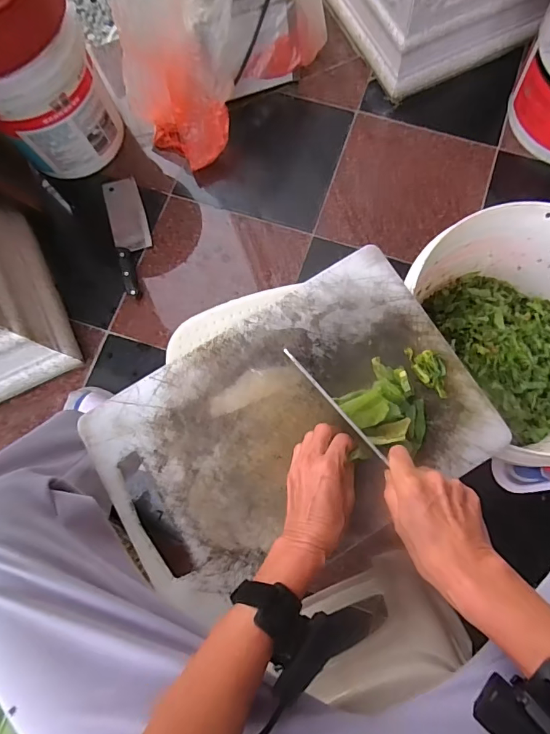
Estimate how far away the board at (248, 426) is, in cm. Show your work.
Endpoints: (129, 539), (432, 324)
Physical size ≈ 40.4 cm
Apparent size = √((432 − 129)² + (539 − 324)²) = 372 px
Focal length ≈ 440 px
Distance from the camera = focal length × physical size / apparent size = 440 × 40.4 / 372 = 47.8 cm
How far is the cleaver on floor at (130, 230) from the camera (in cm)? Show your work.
Endpoints: (113, 181), (140, 295)
Physical size ≈ 23.2 cm
Apparent size = √((140 − 113)² + (295 − 181)²) = 117 px
Distance from the camera = focal length × physical size / apparent size = 440 × 23.2 / 117 = 87.2 cm
